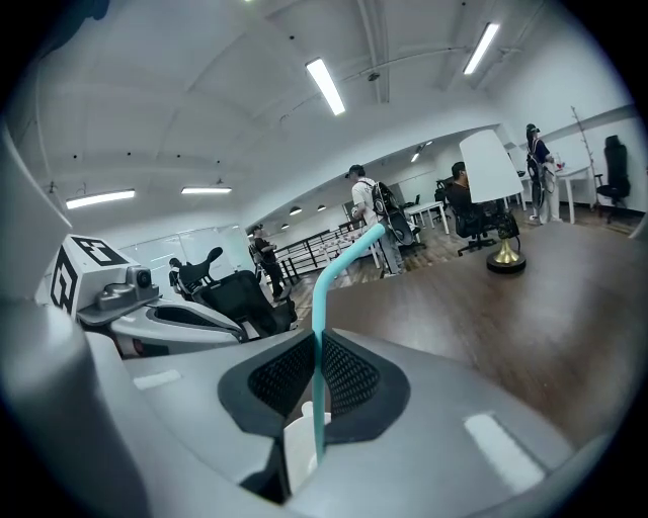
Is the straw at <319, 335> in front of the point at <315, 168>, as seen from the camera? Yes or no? yes
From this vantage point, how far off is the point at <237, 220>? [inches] ~183.3in
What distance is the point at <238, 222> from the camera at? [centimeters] ~468.3cm
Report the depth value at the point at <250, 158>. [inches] ~138.7in
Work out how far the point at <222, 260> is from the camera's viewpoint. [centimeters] ~387.0cm
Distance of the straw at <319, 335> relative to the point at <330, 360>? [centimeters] ~1.9cm
